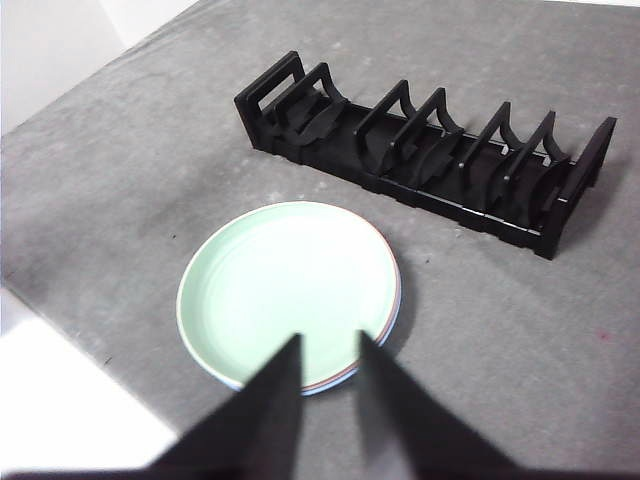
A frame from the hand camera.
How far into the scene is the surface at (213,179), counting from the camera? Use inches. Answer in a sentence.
In camera coordinates, the surface at (213,179) has a depth of 23.5 inches.
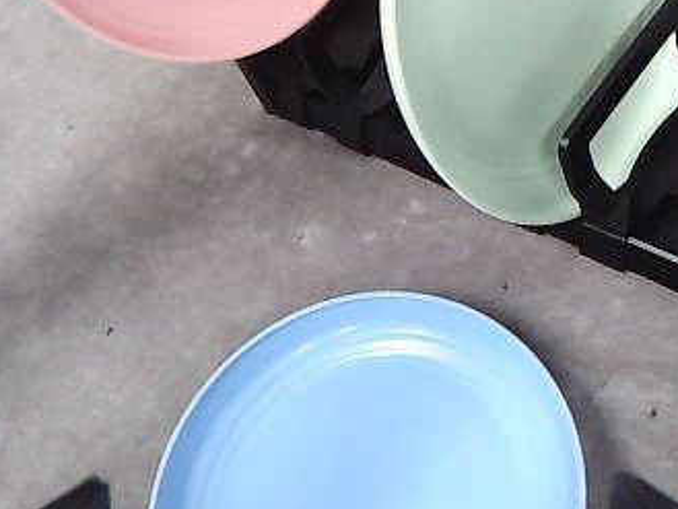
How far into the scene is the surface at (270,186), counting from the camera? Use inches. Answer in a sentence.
In camera coordinates, the surface at (270,186) has a depth of 21.7 inches.
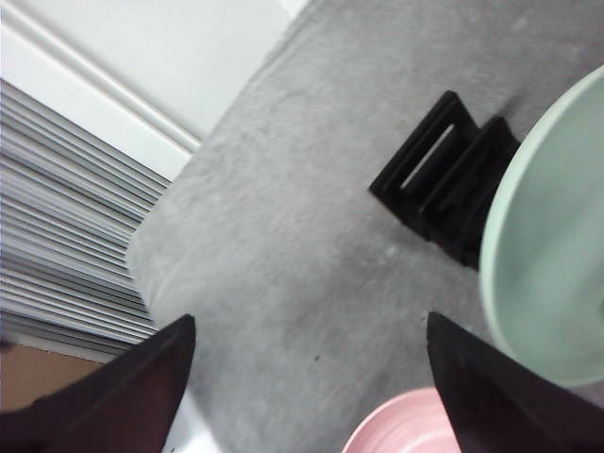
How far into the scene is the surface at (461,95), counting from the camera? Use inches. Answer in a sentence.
In camera coordinates, the surface at (461,95) has a depth of 19.0 inches.
